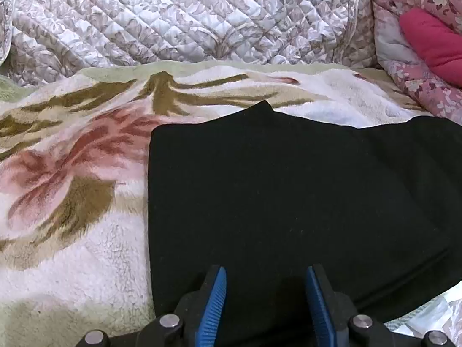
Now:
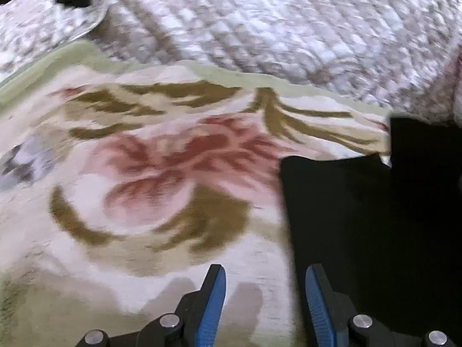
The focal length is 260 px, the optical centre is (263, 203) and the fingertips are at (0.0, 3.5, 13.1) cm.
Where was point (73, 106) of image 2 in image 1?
out of view
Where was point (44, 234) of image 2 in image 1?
out of view
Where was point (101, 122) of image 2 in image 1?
[5, 146]
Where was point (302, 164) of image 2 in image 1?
[172, 131]
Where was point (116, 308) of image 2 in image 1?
[7, 302]
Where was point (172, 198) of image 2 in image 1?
[55, 195]
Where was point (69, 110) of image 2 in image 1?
out of view
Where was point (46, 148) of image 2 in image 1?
out of view
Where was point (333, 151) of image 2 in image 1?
[220, 112]
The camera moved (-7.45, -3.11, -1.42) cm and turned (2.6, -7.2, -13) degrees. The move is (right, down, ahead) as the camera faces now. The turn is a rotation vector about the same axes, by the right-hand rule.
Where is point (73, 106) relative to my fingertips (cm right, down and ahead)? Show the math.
In image 1: out of view, so can't triangulate
Depth by eye: about 20.9 cm
Right of the camera: about -20.5 cm
Down from the camera: about -10.4 cm
From the fingertips = (right, down, depth) - fingertips = (-20.5, -10.4, 20.9) - (0.0, 3.5, 13.1) = (-20.5, -13.9, 7.8) cm
Between the fingers? no
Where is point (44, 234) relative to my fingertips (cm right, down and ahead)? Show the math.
In image 1: out of view, so can't triangulate
Depth by eye: about 13.5 cm
Right of the camera: about -15.6 cm
Down from the camera: about 2.3 cm
From the fingertips = (right, down, depth) - fingertips = (-15.6, 2.3, 13.5) - (0.0, 3.5, 13.1) = (-15.6, -1.2, 0.4) cm
Between the fingers? no
